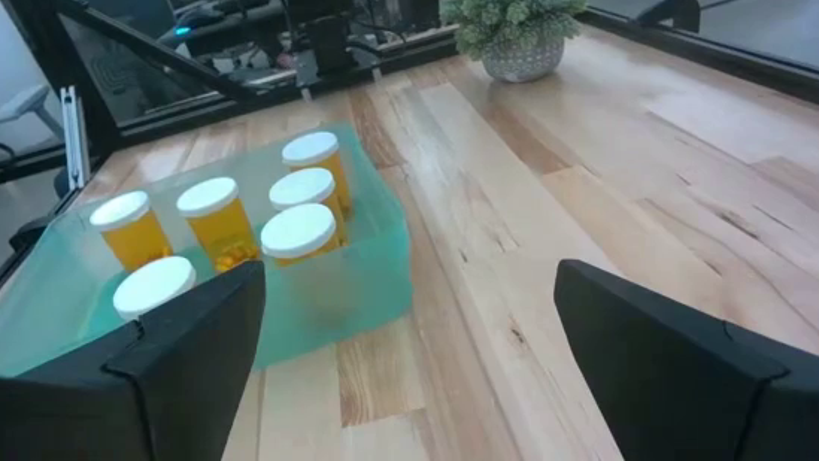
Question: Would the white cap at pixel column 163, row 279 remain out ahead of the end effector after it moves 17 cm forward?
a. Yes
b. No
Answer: b

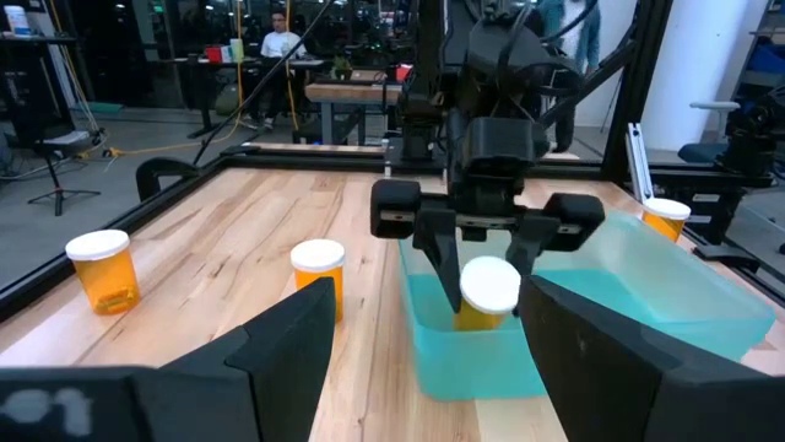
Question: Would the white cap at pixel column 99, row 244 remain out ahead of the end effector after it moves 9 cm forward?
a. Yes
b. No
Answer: a

